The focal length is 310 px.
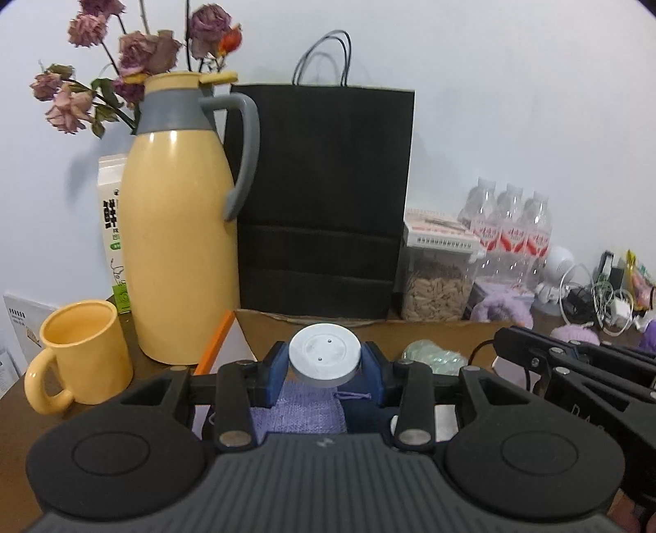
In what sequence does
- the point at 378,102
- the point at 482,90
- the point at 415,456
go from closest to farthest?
the point at 415,456 → the point at 378,102 → the point at 482,90

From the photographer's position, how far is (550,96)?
0.397 meters

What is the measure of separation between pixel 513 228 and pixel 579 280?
27.3cm

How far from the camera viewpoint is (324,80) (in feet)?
1.399

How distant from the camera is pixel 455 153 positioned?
0.461m

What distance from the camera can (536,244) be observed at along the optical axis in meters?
0.458

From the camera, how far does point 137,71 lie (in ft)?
0.793

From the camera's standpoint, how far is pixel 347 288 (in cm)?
42.9

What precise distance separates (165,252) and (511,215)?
0.530 m

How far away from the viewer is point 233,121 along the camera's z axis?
367mm

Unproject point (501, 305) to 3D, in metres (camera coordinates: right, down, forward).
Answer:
(0.223, 0.040, 0.343)

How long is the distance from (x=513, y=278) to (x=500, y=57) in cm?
41.4

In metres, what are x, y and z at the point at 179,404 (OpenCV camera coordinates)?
(-0.041, 0.037, 0.074)

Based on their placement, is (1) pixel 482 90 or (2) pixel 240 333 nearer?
(2) pixel 240 333

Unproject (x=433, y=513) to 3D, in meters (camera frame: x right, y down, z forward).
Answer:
(0.018, 0.040, 0.037)

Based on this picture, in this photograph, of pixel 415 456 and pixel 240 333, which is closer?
pixel 415 456

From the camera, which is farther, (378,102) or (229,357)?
(378,102)

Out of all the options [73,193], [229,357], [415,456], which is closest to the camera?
[415,456]

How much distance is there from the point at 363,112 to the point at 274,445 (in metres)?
0.383

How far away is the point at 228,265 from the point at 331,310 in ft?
0.582

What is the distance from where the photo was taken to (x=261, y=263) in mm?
429

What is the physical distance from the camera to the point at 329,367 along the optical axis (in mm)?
134

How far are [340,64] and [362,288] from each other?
1.187 ft
